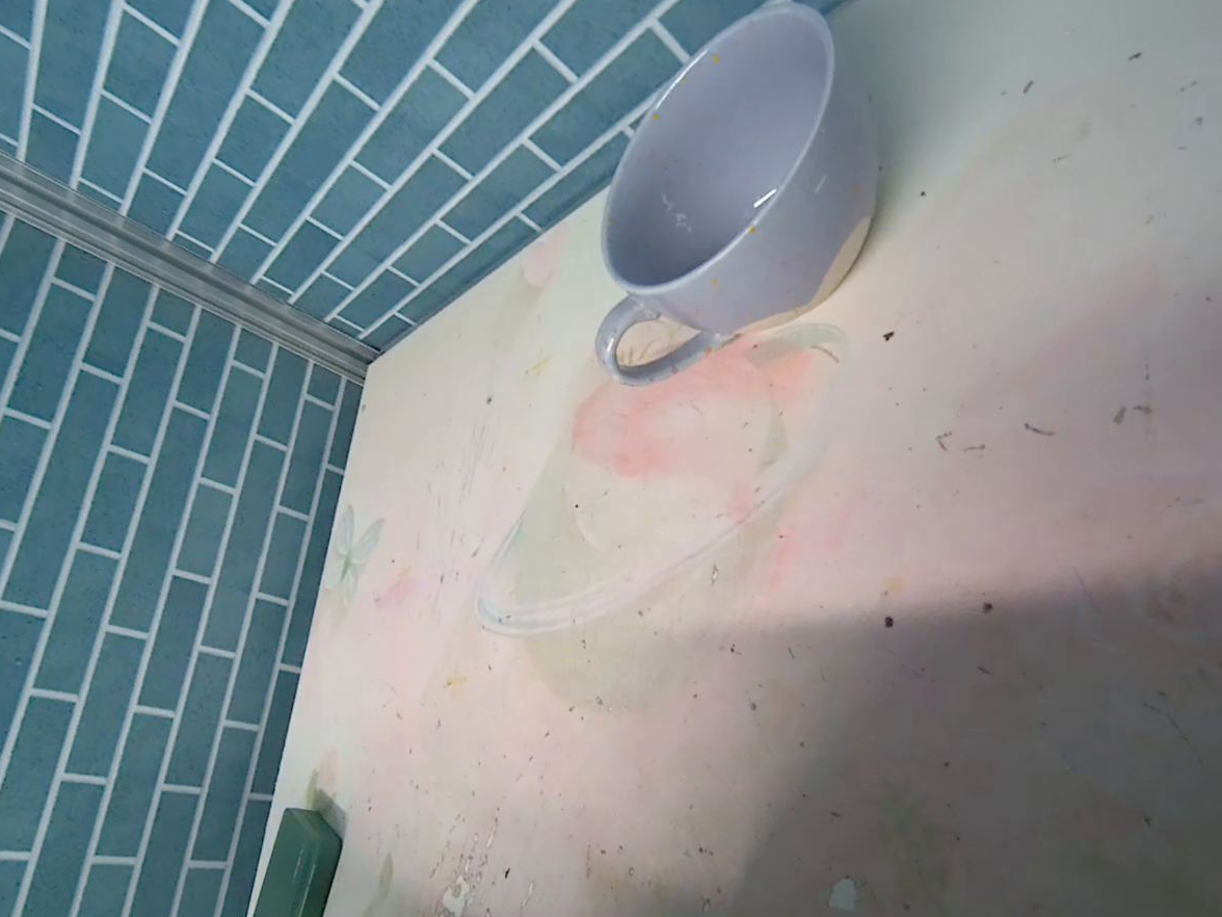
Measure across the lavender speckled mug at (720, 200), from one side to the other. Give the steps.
Actual size ≈ 12.3 cm
Edge pixels: (665, 90), (780, 321)
Size in pixels = √((780 − 665)² + (321 − 90)²) = 258 px
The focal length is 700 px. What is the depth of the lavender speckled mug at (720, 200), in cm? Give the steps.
Depth = focal length × actual size ÷ size in pixels = 700 × 12.3 ÷ 258 = 33.4 cm
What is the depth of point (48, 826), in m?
0.609
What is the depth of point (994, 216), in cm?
27.5
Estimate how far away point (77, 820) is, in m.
0.623
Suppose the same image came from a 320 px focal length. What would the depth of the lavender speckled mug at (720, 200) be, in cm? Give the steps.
Depth = focal length × actual size ÷ size in pixels = 320 × 12.3 ÷ 258 = 15.3 cm
